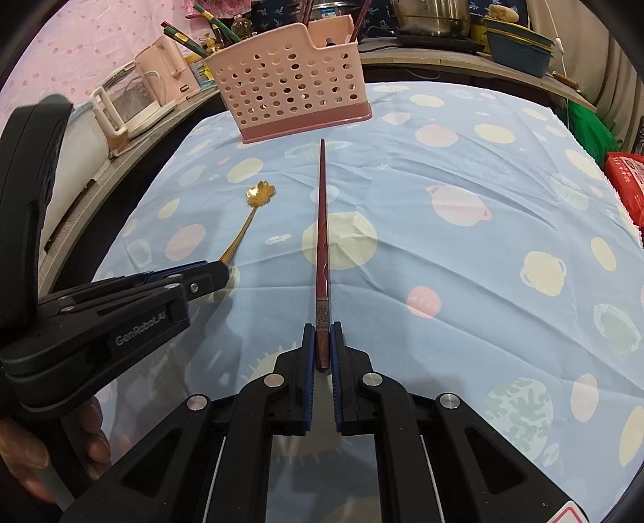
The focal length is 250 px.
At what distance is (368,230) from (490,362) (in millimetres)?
114

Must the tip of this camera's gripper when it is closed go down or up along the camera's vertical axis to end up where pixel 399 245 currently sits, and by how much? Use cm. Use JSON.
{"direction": "up", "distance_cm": 5.2}

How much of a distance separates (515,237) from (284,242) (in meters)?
0.17

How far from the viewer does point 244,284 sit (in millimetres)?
167

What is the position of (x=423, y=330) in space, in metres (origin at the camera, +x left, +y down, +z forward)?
(-0.052, 0.032, 0.122)

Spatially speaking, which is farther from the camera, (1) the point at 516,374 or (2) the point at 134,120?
(2) the point at 134,120

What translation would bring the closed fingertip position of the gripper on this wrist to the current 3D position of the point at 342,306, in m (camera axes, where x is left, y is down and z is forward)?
(-0.009, -0.016, 0.012)

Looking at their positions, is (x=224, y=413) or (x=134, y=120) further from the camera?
(x=134, y=120)

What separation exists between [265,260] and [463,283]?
0.13m

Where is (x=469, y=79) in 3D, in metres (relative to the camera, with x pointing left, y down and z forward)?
(-0.413, -0.543, 0.458)

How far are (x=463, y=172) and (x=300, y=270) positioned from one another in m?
0.16

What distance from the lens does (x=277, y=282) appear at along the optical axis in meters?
0.16

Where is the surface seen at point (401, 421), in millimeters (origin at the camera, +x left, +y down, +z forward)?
(-20, 40, 54)

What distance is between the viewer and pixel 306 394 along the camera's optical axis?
0.238 feet

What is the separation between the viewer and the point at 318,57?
20.4cm

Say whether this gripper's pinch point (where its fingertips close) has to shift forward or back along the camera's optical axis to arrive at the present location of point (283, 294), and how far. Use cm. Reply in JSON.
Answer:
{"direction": "forward", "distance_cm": 2.6}

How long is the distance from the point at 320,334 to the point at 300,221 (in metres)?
0.10

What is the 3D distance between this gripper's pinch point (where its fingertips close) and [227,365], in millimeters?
64

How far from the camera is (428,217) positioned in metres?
0.16

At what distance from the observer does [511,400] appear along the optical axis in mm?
87

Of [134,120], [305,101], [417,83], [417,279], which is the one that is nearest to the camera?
[417,279]

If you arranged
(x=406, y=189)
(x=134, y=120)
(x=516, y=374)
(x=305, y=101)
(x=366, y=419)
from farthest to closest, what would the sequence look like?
(x=134, y=120) > (x=305, y=101) > (x=406, y=189) > (x=516, y=374) > (x=366, y=419)

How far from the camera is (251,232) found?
19.5 centimetres

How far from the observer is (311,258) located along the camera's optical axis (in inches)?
6.51

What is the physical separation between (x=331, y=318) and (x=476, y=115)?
0.32 metres

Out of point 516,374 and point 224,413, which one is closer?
point 224,413

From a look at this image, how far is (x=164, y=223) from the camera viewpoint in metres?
0.24
